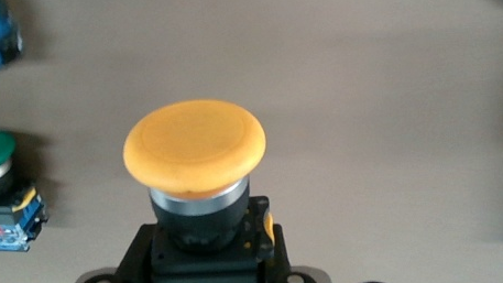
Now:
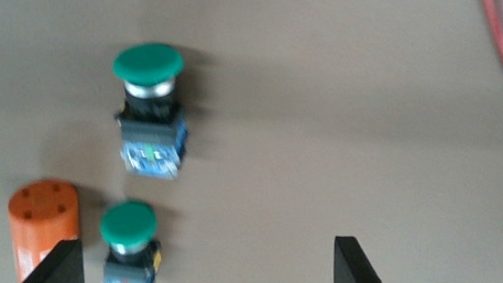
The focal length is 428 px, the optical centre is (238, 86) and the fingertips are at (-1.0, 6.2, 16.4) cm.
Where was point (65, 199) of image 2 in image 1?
out of view
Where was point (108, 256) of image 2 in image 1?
out of view
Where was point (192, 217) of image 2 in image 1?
[60, 141]
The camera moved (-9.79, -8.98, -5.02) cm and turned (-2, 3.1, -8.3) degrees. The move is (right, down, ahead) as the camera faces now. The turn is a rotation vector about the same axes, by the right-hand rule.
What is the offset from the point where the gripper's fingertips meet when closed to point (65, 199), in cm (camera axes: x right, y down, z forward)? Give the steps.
Same point in image 1: out of view, so can't triangulate
Estimated depth ≈ 30.2 cm
Right of the camera ≈ -12.3 cm
Down from the camera ≈ 8.1 cm
From the fingertips = (right, down, depth) - fingertips = (-12.3, 8.1, 30.2) - (-1.0, 6.2, 16.4) = (-11.3, 1.9, 13.8) cm
Between the fingers? no
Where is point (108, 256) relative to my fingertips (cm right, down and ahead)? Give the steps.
Same point in image 1: out of view, so can't triangulate
Estimated depth ≈ 31.5 cm
Right of the camera = (x - centre x) × depth / focal length = (108 - 238) × 31.5 / 428 = -9.6 cm
Down from the camera = (y - centre y) × depth / focal length = (256 - 86) × 31.5 / 428 = 12.5 cm
From the fingertips = (right, down, depth) - fingertips = (-9.6, 12.5, 31.5) - (-1.0, 6.2, 16.4) = (-8.6, 6.3, 15.1) cm
Between the fingers? no
